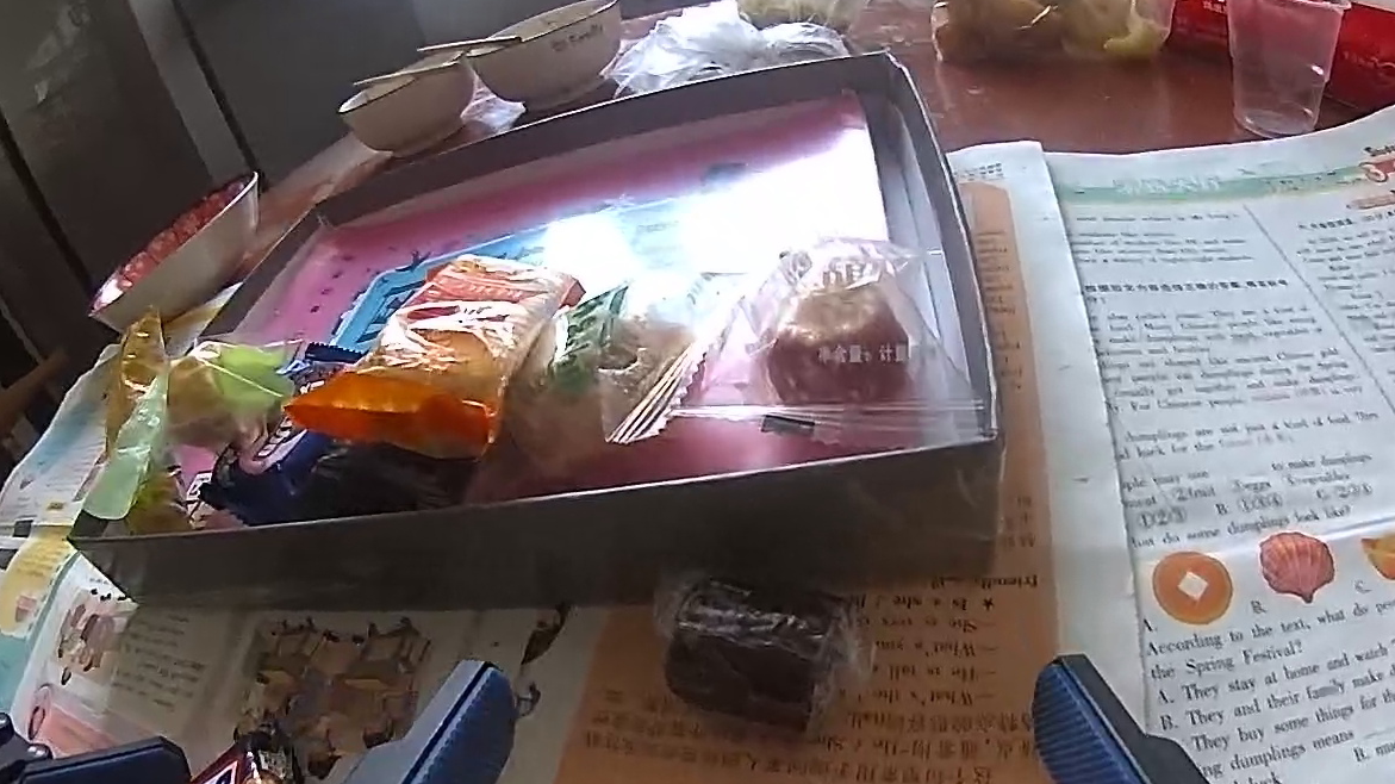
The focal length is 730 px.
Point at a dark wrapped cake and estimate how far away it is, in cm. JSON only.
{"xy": [758, 636], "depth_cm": 12.1}
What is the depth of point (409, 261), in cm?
29.4
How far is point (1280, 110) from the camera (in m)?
0.254
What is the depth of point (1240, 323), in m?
0.184
